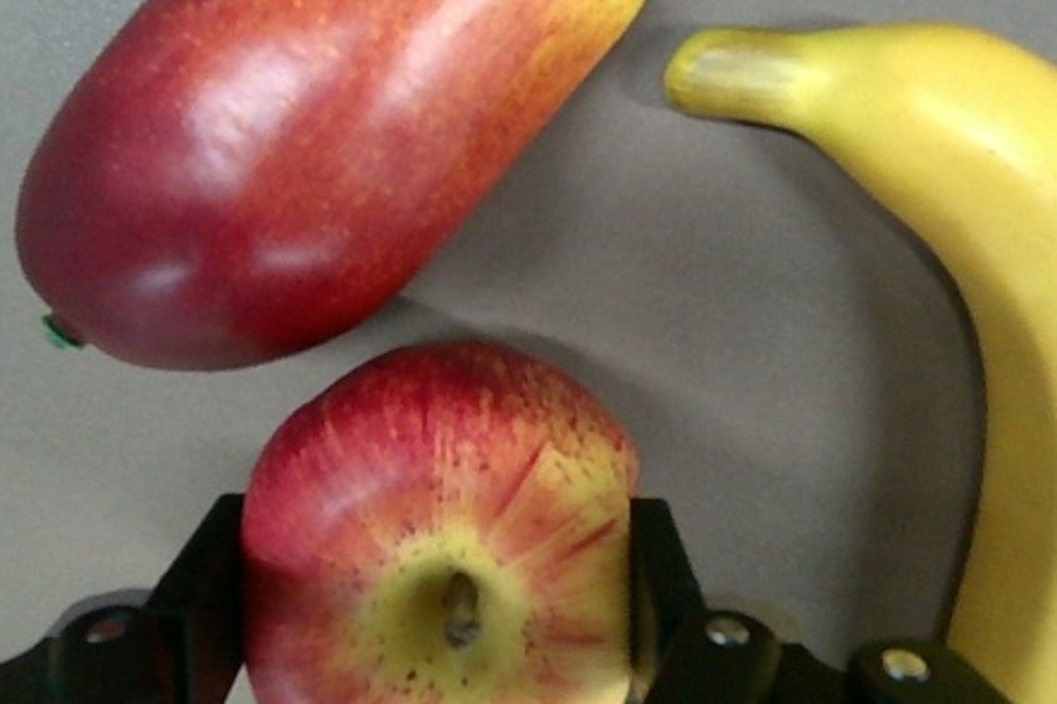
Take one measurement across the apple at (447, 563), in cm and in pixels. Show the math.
True span ≈ 5.8 cm
Edge pixels: (246, 563), (628, 563)
Span in the image = 628 − 246 = 382 px
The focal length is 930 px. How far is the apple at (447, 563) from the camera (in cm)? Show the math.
Depth = focal length × true span ÷ span in the image = 930 × 5.8 ÷ 382 = 14.1 cm
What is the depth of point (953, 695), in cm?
9.9
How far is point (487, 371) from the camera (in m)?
0.152
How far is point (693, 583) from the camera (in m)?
0.129
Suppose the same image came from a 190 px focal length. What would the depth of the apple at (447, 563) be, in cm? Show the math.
Depth = focal length × true span ÷ span in the image = 190 × 5.8 ÷ 382 = 2.9 cm
